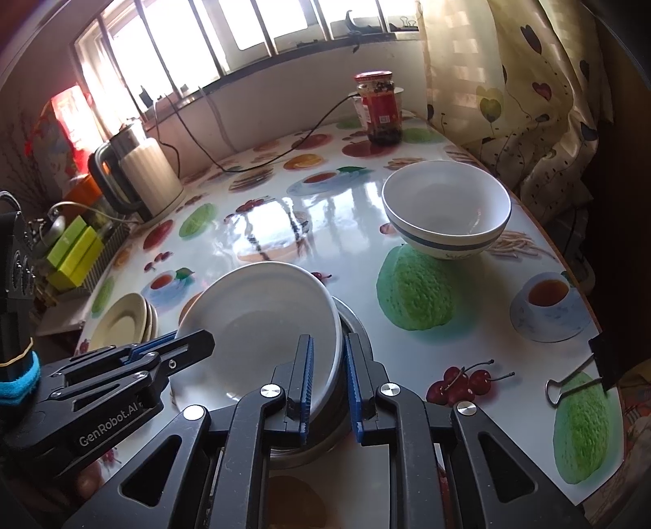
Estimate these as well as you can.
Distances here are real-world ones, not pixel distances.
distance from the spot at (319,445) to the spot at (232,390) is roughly 2.7 inches
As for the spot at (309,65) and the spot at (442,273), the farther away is the spot at (309,65).
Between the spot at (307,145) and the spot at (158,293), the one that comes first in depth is the spot at (158,293).
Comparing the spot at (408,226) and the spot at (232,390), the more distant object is the spot at (408,226).
